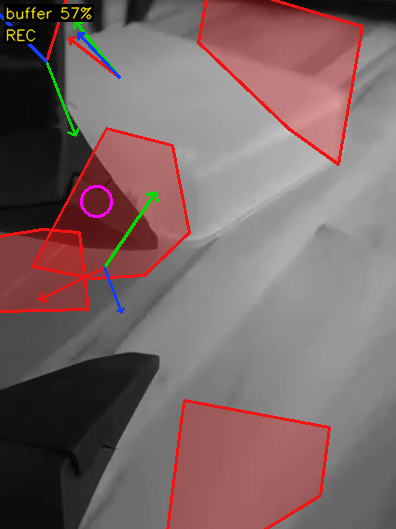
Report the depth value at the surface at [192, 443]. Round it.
~12 centimetres
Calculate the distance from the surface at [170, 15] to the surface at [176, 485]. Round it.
~48 centimetres
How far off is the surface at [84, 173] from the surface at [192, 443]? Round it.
~10 centimetres
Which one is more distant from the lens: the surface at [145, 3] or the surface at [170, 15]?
the surface at [170, 15]
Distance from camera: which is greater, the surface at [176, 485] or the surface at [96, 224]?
the surface at [176, 485]
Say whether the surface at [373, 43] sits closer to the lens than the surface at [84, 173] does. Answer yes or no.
no
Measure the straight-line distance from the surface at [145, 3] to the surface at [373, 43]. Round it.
~20 centimetres
